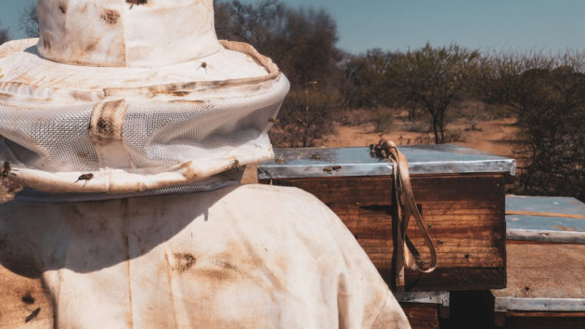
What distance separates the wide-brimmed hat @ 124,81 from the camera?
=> approx. 62.5 cm
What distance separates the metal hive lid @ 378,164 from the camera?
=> approx. 108.6 cm
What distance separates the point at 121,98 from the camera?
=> approx. 60.0 cm
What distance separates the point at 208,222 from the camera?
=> approx. 69.9 cm
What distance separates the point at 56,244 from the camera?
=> approx. 68.3 cm
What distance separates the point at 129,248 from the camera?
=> approx. 68.4 cm
